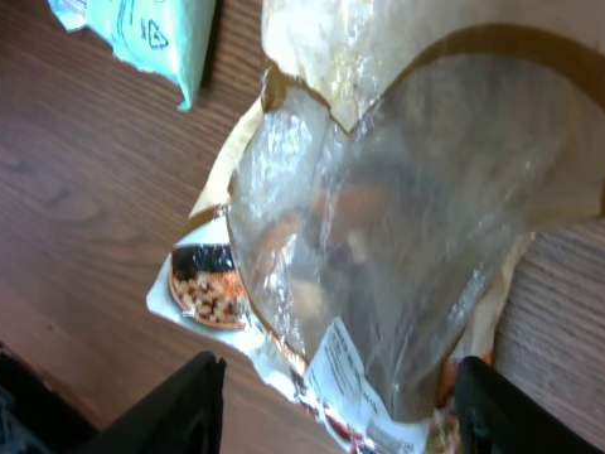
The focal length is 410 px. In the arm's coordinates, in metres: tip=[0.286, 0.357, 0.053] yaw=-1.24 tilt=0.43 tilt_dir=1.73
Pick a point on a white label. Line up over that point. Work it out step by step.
White label: at (344, 391)
Spot straight below the gripper: (421, 269)
Gap right in the picture: about -0.011 m
Gap up in the picture: about -0.027 m
Picture right, in the arm's axes = (cos(yaw), sin(yaw)) = (cos(-1.24), sin(-1.24)) = (0.325, -0.946)
Picture up, in the arm's axes = (-sin(yaw), cos(yaw)) = (0.946, 0.325)
Move = gap right * picture right + gap up * picture up = -0.011 * (0.325, -0.946) + (-0.027) * (0.946, 0.325) = (-0.029, 0.002) m
Goal = tip + move = (0.286, 0.357) + (-0.029, 0.002) = (0.257, 0.359) m
Distance to move = sqrt((-0.029)^2 + 0.002^2) = 0.029 m
Lined up before moving (within 0.02 m)? 0.029 >= 0.02, so no
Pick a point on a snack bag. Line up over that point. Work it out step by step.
Snack bag: at (156, 30)
Spot straight below the gripper: (421, 269)
Gap right in the picture: about -0.089 m
Gap up in the picture: about 0.079 m
Picture right, in the arm's axes = (cos(yaw), sin(yaw)) = (cos(-1.24), sin(-1.24)) = (0.325, -0.946)
Picture up, in the arm's axes = (-sin(yaw), cos(yaw)) = (0.946, 0.325)
Move = gap right * picture right + gap up * picture up = -0.089 * (0.325, -0.946) + 0.079 * (0.946, 0.325) = (0.046, 0.110) m
Goal = tip + move = (0.286, 0.357) + (0.046, 0.110) = (0.332, 0.467) m
Distance to move = sqrt(0.046^2 + 0.110^2) = 0.119 m
Lined up before moving (within 0.02 m)? 0.119 >= 0.02, so no
